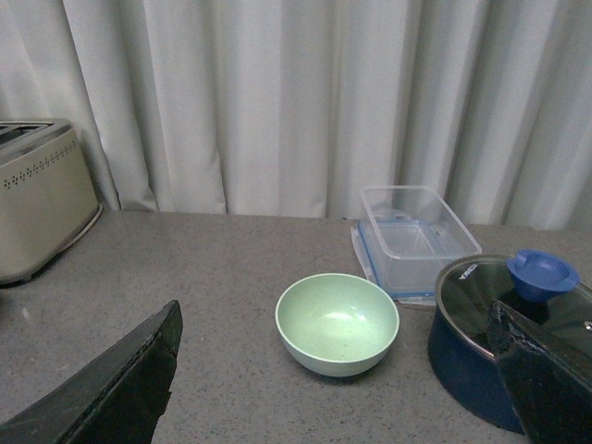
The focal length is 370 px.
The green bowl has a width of 13 centimetres.
